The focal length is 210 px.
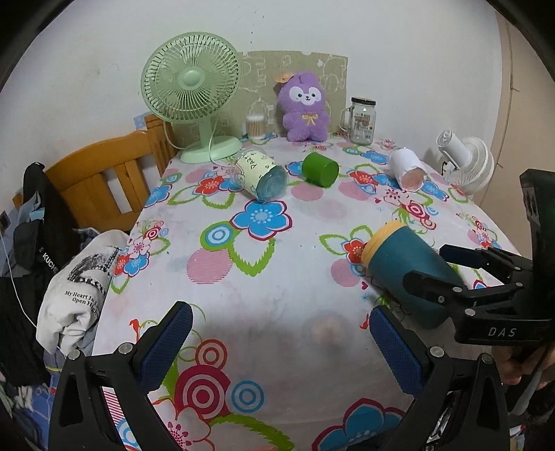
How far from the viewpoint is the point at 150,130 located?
1.562ft

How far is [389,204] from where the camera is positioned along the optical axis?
320 mm

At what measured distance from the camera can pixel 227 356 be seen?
6.40 inches

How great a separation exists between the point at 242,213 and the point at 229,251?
0.078 meters

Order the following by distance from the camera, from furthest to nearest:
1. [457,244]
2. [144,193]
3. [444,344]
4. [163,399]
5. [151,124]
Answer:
[144,193] → [151,124] → [457,244] → [444,344] → [163,399]

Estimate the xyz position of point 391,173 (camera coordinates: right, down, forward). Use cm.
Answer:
(24.7, -15.0, 40.7)

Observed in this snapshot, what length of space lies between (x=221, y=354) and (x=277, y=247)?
0.459 ft

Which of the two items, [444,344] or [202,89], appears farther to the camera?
[202,89]

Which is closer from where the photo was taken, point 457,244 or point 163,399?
point 163,399

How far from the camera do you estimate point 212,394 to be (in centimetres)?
13.6

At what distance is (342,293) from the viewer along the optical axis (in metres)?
0.207

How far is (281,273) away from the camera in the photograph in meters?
0.228

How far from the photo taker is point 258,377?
14.9 cm

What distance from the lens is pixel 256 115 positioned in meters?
0.551

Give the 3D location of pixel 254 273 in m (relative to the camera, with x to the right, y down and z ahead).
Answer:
(-0.027, 0.034, 0.230)

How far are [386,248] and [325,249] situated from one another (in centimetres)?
8.3

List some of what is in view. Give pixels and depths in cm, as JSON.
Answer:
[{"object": "table", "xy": [277, 298], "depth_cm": 20.7}, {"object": "plush", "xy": [305, 107], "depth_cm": 49.4}, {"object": "fan", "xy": [193, 90], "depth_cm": 32.0}]

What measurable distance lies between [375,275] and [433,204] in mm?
256
